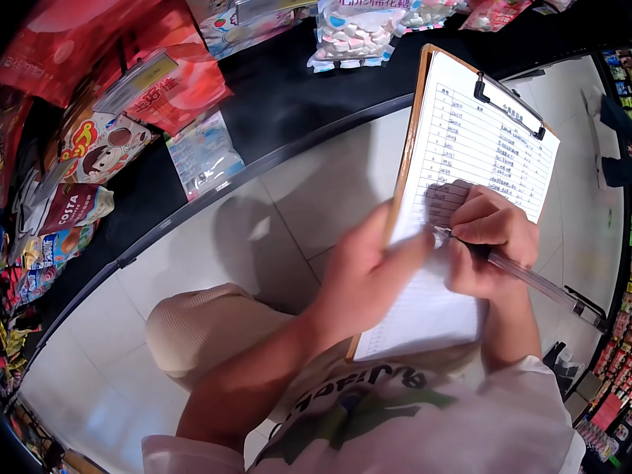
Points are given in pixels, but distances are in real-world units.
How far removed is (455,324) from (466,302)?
0.114ft

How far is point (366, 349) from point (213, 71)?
1.279ft

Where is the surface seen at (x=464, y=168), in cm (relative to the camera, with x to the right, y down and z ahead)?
(12.3, -5.7, 16.9)

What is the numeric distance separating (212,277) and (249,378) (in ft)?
1.58

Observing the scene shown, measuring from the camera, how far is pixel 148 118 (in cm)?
24.5

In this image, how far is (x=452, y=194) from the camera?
0.18 metres

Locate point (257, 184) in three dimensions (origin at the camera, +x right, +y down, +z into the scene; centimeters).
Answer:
(-15.2, -13.5, 61.0)

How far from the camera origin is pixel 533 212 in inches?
7.88

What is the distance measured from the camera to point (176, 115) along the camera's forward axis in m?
0.29

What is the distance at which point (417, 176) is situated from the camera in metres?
0.17

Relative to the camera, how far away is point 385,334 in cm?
23.1

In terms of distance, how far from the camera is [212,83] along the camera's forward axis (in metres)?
0.27

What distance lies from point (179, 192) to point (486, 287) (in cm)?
56.3

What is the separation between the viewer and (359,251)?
0.577 ft

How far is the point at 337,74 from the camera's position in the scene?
479 mm

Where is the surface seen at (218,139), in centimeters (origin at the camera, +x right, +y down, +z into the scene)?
(-21.0, -20.7, 46.2)

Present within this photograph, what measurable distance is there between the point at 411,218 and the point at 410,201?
1.4cm
